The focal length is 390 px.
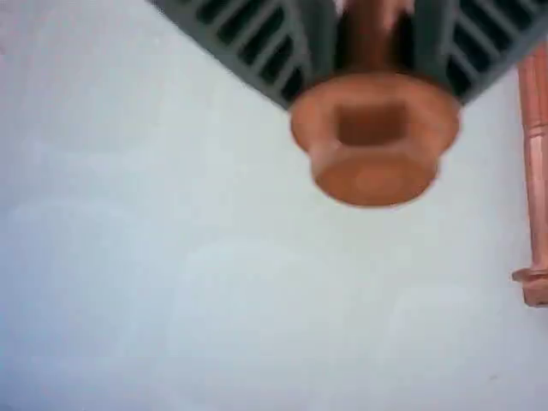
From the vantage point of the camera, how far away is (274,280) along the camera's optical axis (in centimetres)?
24.6

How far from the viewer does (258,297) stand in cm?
24.6

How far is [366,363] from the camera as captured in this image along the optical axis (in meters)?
0.27

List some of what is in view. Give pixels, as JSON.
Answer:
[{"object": "copper bolt", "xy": [373, 140]}]

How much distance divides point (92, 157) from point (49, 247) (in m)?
0.06

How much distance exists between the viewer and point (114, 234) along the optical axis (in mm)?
224

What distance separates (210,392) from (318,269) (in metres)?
0.10

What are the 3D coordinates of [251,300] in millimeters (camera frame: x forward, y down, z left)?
(246, 63, 8)

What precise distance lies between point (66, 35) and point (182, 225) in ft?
0.39

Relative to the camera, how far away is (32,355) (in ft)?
0.75

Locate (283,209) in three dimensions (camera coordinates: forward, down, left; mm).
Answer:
(239, 5, -12)

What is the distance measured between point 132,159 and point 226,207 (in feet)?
0.20

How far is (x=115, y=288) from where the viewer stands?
0.23m

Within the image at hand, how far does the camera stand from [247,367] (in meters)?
0.25

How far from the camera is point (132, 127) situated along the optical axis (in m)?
0.22
